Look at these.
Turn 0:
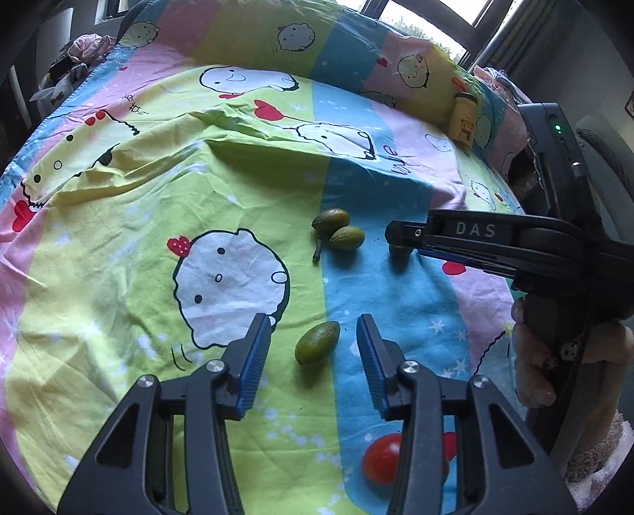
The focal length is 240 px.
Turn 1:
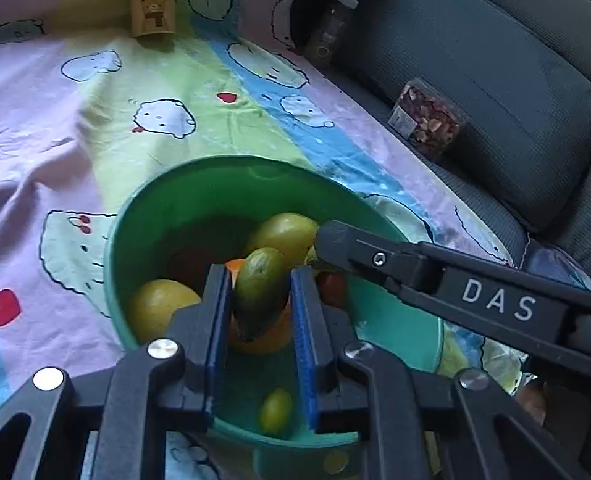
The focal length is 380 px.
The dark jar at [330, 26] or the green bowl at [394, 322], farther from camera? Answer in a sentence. Comparing the green bowl at [394, 322] and the dark jar at [330, 26], the more distant object is the dark jar.
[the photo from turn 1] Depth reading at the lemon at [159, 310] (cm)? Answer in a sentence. From the look of it, the lemon at [159, 310] is 19.0 centimetres from the camera.
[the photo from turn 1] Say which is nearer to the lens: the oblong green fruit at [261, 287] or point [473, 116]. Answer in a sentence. Of the two, the oblong green fruit at [261, 287] and point [473, 116], the one nearest the camera is the oblong green fruit at [261, 287].
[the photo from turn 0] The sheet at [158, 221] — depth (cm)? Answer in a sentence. The z-distance from the camera to the sheet at [158, 221] is 11.6 centimetres.
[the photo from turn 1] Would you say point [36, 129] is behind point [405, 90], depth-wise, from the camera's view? nope
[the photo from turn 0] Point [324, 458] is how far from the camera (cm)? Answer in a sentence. Point [324, 458] is at a depth of 10.0 centimetres.
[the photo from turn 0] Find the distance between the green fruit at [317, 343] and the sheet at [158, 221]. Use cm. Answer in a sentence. The sheet at [158, 221] lies at a distance from the green fruit at [317, 343] of about 11.2 centimetres.
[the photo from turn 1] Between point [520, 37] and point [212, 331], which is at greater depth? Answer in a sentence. Comparing how far point [520, 37] and point [212, 331] are from the camera, the farther is point [520, 37].
